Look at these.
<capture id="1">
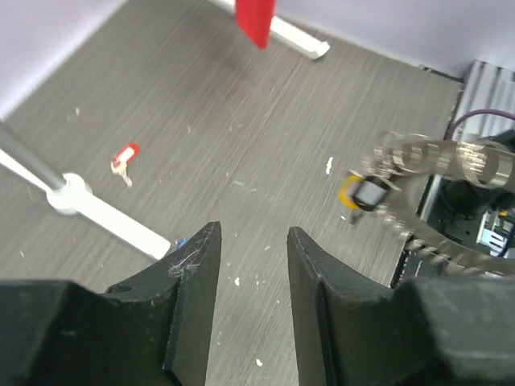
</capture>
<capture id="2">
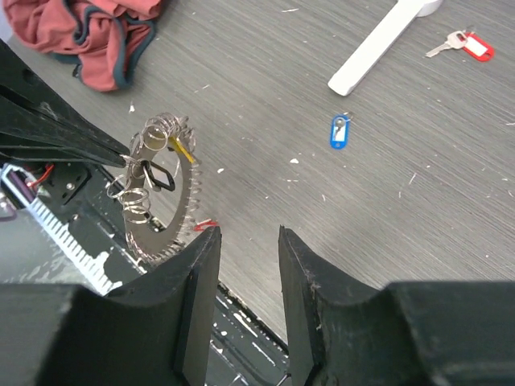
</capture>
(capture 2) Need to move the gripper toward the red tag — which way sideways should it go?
right
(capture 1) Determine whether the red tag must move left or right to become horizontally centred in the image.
right
